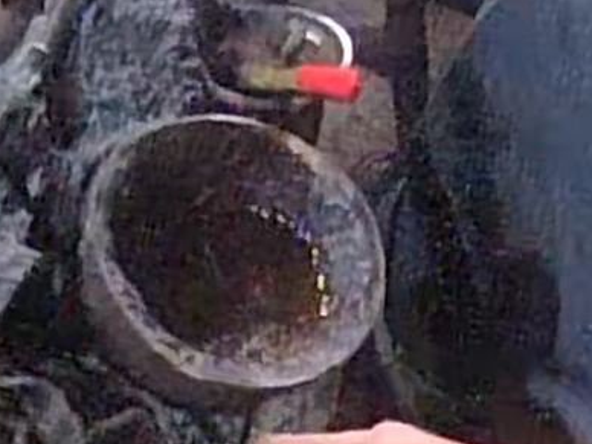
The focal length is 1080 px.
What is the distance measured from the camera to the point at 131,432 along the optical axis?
0.448m

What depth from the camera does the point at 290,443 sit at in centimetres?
38.5

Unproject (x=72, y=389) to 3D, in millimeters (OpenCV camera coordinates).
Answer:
(-93, 70, 444)

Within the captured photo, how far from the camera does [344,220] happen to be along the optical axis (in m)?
0.488

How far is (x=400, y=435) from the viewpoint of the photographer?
1.298 ft

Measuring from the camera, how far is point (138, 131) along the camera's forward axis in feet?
1.541

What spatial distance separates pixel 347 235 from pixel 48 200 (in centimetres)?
13.3

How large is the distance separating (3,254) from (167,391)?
0.094 meters

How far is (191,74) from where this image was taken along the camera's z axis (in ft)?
1.601

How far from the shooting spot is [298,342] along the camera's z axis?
0.466m

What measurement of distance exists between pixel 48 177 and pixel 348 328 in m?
0.141

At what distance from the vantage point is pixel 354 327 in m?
0.459

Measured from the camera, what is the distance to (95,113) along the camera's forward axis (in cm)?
46.7

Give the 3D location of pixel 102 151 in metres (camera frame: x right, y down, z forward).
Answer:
(-0.083, -0.030, 0.458)

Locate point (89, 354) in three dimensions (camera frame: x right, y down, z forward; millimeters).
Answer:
(-89, 57, 460)

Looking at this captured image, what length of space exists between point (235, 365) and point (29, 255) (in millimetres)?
95
